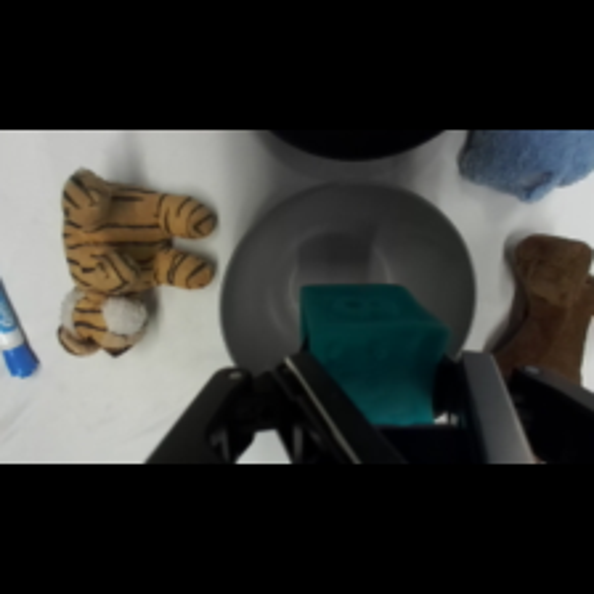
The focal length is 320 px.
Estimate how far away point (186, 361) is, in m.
0.291
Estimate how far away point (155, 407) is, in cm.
30.4
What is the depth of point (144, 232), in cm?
22.7
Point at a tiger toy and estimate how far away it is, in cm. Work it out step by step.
Pixel: (118, 239)
Edges: (135, 344), (138, 190)
Size in the image = √((138 - 135)² + (344 - 190)²) = 154 px
True size ≈ 11.1 cm
Distance = focal length · true size / size in the image = 320 · 11.1 / 154 = 23.1 cm
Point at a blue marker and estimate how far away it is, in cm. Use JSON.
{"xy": [19, 359], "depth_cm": 27.4}
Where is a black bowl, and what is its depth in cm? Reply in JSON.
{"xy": [346, 144], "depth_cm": 20.6}
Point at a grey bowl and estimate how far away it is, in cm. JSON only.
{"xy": [330, 234], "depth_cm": 25.6}
